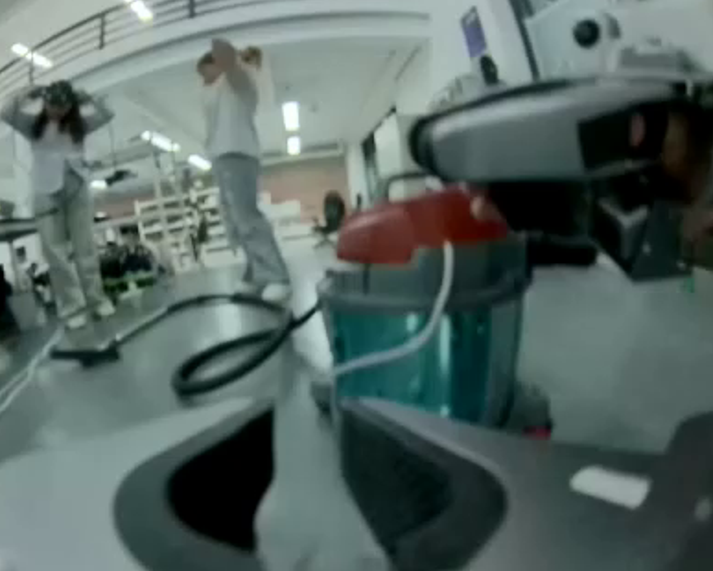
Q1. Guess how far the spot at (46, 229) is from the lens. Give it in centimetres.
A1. 94.9 centimetres

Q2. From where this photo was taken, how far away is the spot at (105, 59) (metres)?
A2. 1.575 metres

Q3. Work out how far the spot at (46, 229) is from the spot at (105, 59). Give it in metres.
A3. 2.270 metres

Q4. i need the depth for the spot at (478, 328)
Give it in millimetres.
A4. 290 millimetres

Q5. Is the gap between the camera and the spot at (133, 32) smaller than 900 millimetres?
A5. no

